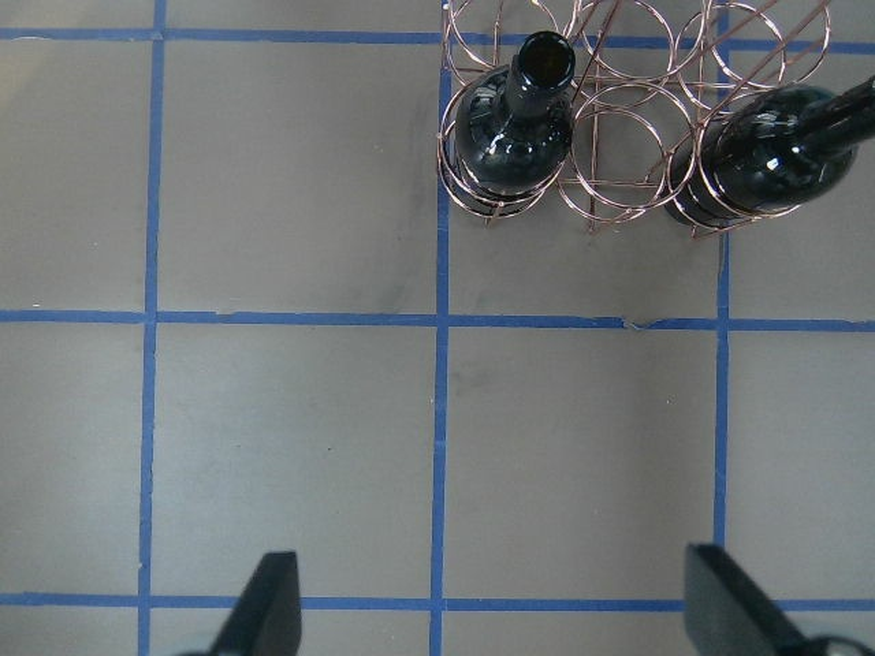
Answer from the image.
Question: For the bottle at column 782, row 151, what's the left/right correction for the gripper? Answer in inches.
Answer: 7.1 in right to line up with the bottle at column 782, row 151.

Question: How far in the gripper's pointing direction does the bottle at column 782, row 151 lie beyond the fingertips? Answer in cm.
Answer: Still 21.1 cm.

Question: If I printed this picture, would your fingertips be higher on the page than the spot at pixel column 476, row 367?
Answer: No.

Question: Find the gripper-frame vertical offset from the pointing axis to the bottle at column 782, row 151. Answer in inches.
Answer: For the arm to point straight at the bottle at column 782, row 151, its up/down shift in the tool frame is 5.5 in up.

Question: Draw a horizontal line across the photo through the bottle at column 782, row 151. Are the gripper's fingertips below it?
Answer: Yes.

